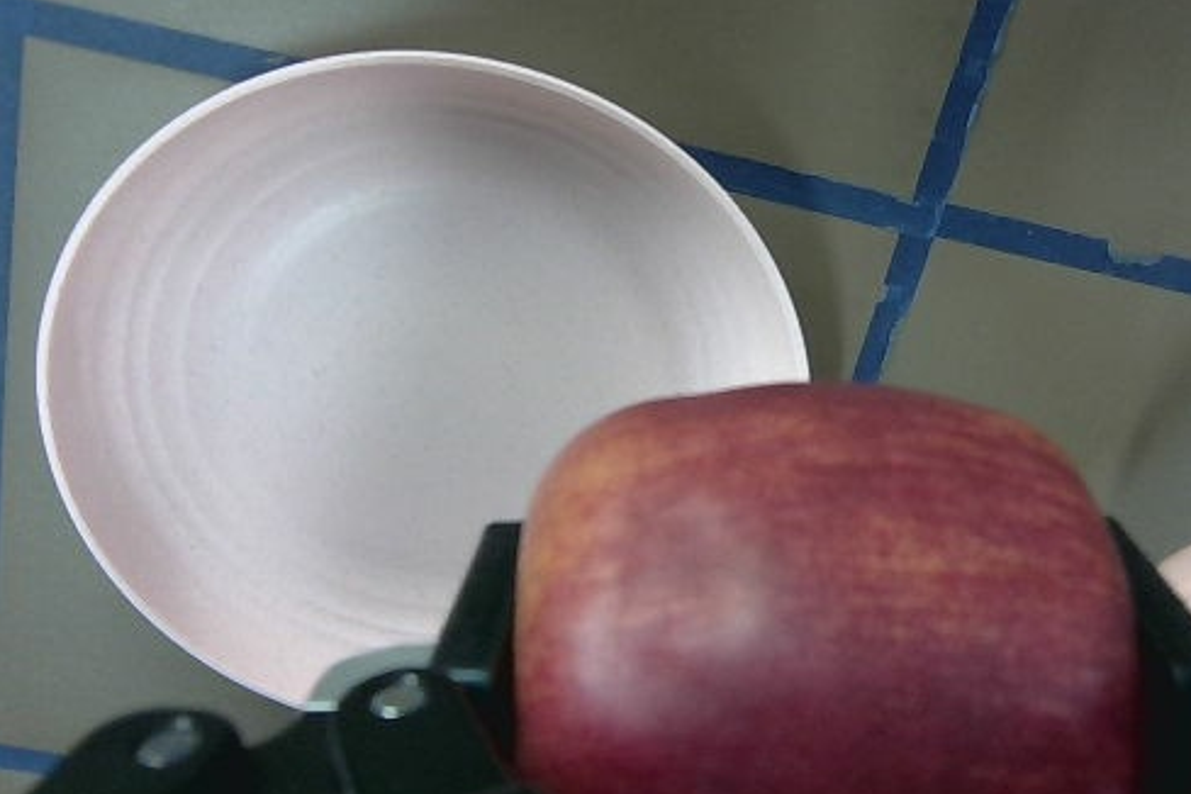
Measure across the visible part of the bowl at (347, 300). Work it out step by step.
Physical size ≈ 18.6 cm
Edges: (83, 535), (654, 132)
Size in pixels = √((654 - 83)² + (535 - 132)²) = 699 px
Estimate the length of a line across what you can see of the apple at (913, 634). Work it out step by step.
Physical size ≈ 6.5 cm
Edges: (515, 634), (1133, 634)
Size in pixels = 1133 - 515 = 618 px
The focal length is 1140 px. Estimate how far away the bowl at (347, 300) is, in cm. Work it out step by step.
Depth = focal length × physical size / size in pixels = 1140 × 18.6 / 699 = 30.3 cm
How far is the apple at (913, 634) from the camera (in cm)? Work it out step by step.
Depth = focal length × physical size / size in pixels = 1140 × 6.5 / 618 = 12.0 cm
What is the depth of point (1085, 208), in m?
0.32
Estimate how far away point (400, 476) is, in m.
0.33
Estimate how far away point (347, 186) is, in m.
0.29
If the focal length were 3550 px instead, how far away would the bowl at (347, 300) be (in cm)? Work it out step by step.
Depth = focal length × physical size / size in pixels = 3550 × 18.6 / 699 = 94.5 cm
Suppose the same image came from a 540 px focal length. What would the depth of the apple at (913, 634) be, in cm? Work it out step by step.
Depth = focal length × physical size / size in pixels = 540 × 6.5 / 618 = 5.7 cm
